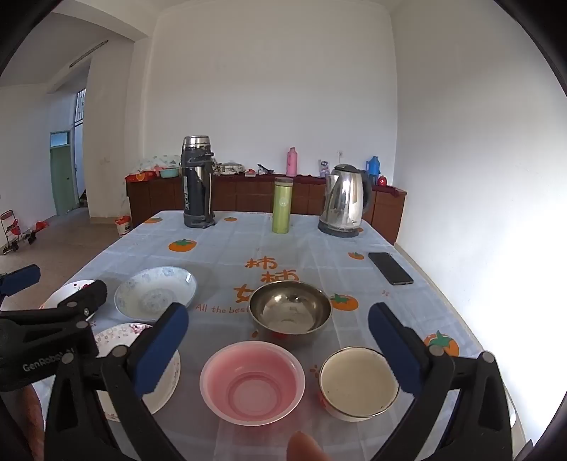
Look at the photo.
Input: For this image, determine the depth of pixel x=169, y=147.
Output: The depth is 8.4 ft.
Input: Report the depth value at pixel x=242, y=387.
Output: It's about 0.8 ft away.
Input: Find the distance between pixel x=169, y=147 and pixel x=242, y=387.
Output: 10.2 ft
